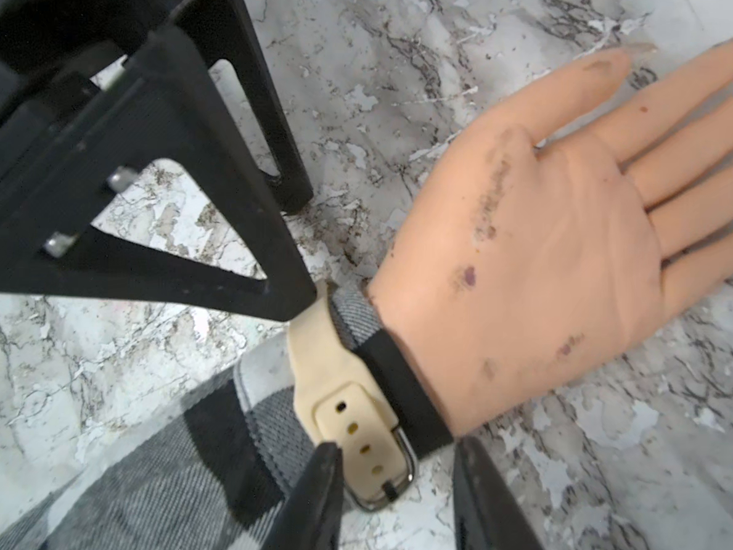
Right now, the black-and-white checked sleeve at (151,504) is 2.4 inches from the gripper tips.
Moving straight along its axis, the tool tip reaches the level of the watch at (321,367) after 0.8 inches.
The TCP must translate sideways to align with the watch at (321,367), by 0.7 inches left.
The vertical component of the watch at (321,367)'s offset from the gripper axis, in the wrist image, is 0.4 inches up.
